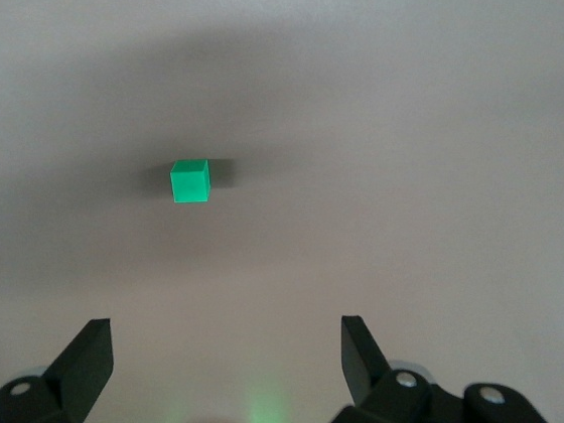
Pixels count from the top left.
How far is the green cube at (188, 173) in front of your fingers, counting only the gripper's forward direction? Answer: 24.0 cm.
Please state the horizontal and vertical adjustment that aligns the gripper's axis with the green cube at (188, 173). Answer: Left: 5.2 cm; up: 4.2 cm.
